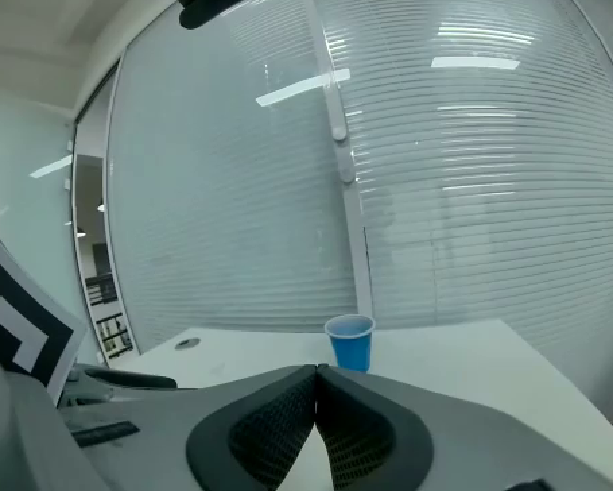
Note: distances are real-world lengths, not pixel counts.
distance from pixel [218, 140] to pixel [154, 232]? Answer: 40.9 cm.
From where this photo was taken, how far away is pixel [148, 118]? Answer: 63.4 cm.
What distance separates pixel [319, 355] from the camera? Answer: 32.8 cm.
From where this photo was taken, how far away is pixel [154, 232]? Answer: 65.2 cm.
